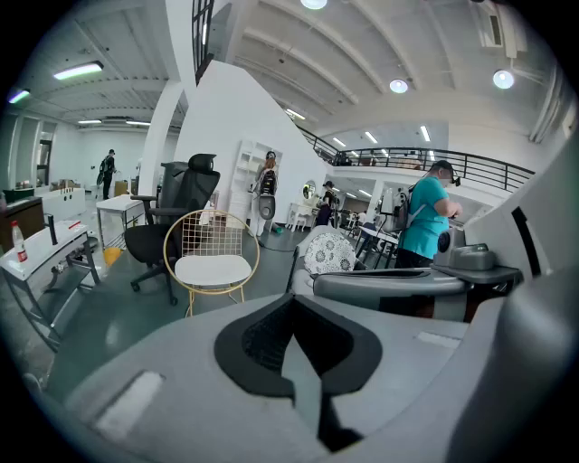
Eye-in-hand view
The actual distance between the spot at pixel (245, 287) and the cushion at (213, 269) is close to 0.7 meters.
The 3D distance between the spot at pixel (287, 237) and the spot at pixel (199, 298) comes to 2.2 meters.
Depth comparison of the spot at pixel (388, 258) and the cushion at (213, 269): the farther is the spot at pixel (388, 258).
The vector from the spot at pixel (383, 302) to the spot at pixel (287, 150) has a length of 3.6 meters.
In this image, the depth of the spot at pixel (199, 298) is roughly 0.9 meters.
